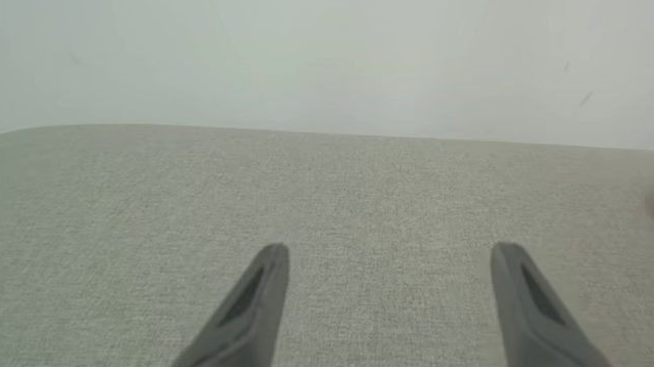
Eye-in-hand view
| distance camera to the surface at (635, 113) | 0.573 metres |
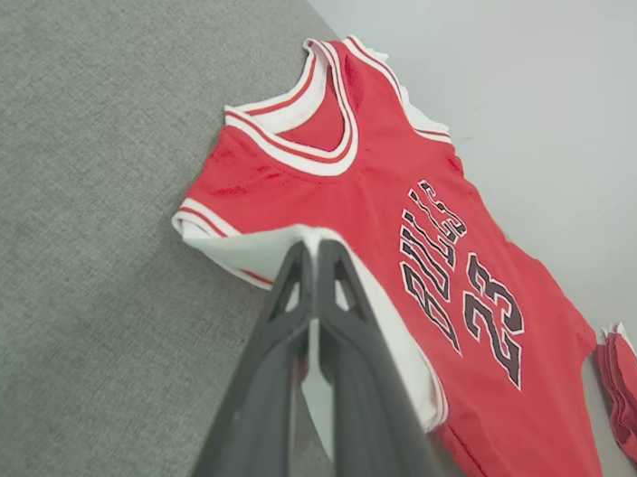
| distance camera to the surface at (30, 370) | 0.137 metres |
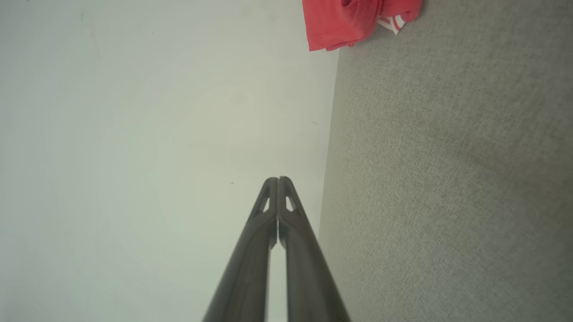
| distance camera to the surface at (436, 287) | 0.164 metres |
